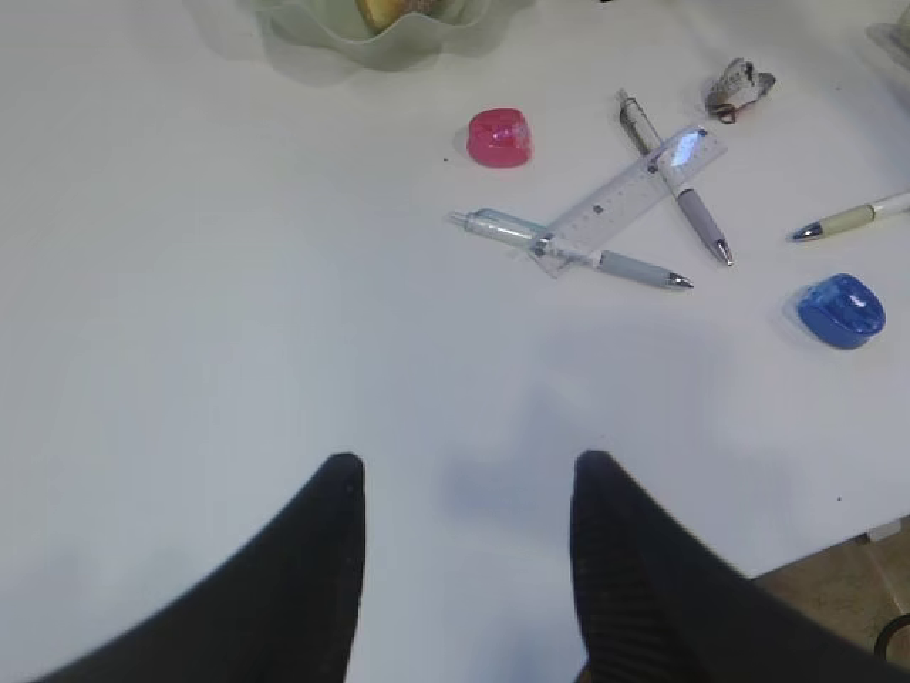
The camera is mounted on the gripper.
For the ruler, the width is 2.9 centimeters.
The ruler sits 43.2 centimeters from the camera.
